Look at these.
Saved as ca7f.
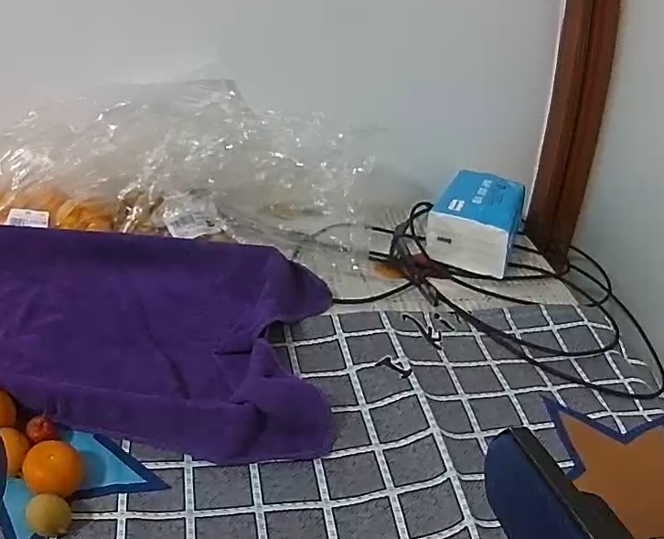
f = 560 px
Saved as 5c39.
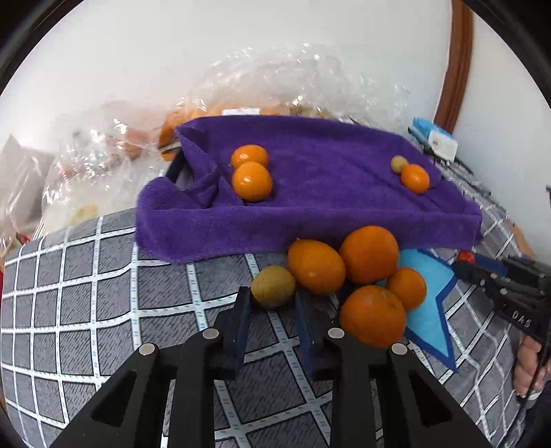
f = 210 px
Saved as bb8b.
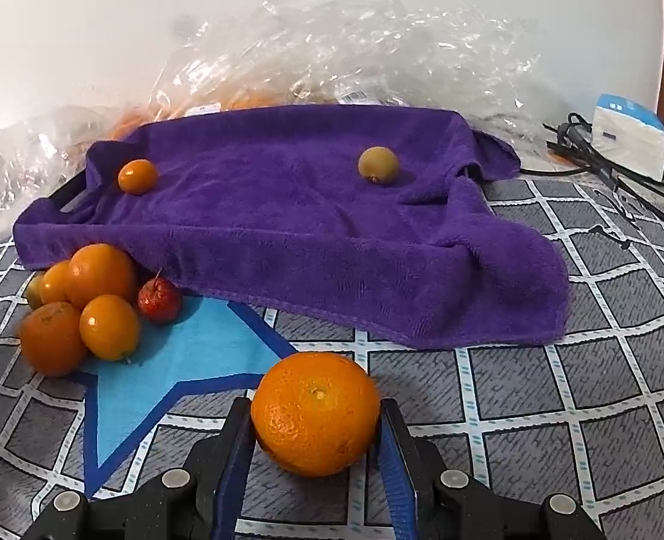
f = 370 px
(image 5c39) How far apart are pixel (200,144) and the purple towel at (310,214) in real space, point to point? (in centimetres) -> 16.6 centimeters.
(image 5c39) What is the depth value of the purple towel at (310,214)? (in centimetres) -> 12.7 centimeters.
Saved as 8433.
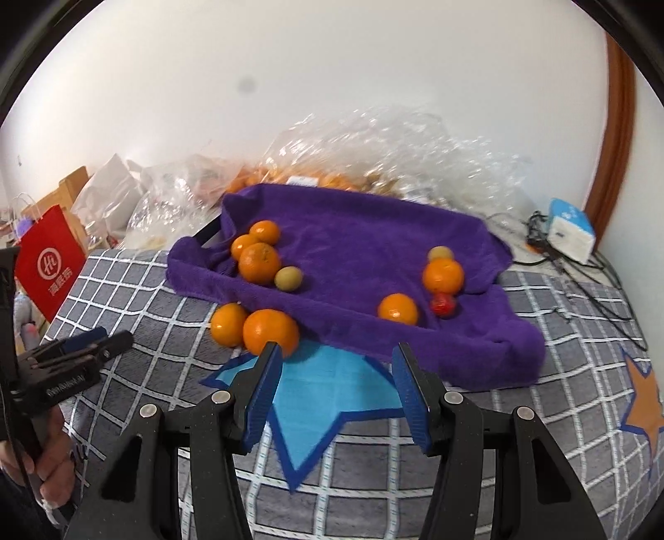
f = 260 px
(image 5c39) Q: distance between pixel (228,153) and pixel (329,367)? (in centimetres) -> 23.7 centimeters.
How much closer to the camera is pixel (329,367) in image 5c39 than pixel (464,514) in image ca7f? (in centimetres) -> 25.6 centimeters.
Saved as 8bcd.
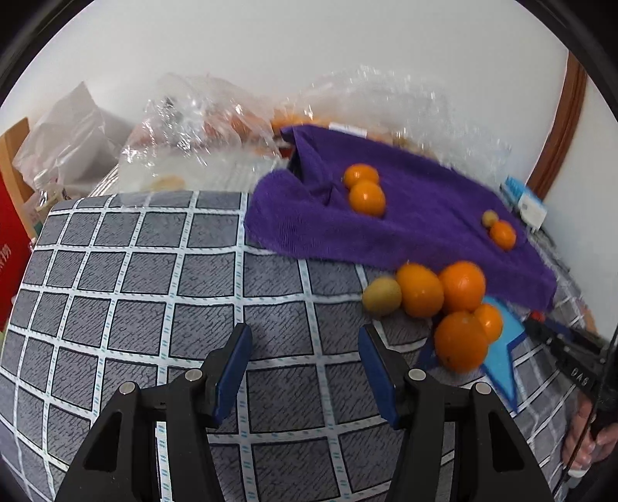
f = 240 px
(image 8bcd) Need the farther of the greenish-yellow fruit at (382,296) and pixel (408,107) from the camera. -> Pixel (408,107).
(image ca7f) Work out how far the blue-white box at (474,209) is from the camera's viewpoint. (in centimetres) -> 57.1 centimeters.
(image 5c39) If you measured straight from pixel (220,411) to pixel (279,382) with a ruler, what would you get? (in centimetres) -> 3.6 centimeters.
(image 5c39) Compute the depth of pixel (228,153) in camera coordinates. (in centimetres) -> 23.4 centimeters.
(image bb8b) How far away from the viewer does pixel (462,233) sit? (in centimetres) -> 14.3 centimeters.
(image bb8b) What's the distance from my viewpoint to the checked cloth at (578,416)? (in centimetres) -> 11.2 centimeters.
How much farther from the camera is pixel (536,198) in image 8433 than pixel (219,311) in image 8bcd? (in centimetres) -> 27.2 centimeters.
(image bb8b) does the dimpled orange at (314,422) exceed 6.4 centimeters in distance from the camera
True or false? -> True.
